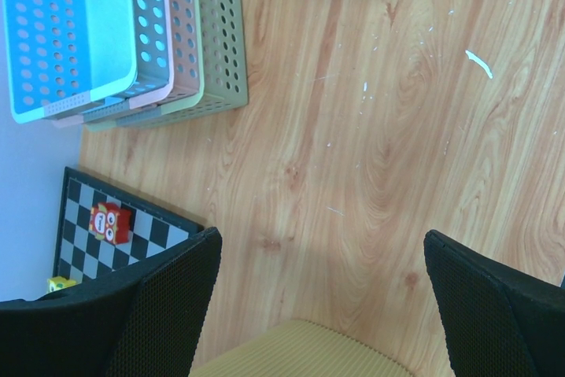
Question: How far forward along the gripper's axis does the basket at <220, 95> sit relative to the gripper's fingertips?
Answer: 228 mm

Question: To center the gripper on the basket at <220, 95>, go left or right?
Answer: Left

